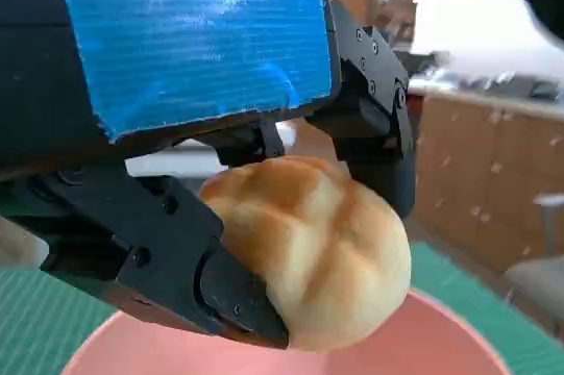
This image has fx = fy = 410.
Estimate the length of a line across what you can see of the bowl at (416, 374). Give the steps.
True span ~ 19.8 cm
Edge pixels: (73, 355), (499, 355)
Span in the image = 499 - 73 = 426 px
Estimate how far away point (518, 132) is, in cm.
187.8
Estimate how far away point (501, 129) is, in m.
1.96
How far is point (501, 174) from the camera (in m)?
1.95
